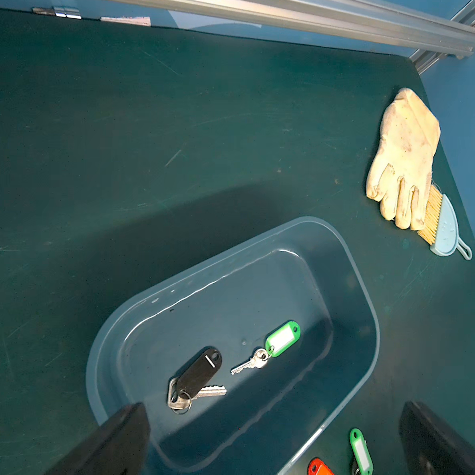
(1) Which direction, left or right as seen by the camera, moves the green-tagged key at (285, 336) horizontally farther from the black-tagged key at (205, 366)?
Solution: right
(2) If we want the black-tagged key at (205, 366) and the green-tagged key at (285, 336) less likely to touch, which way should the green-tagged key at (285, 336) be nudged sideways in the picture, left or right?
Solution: right
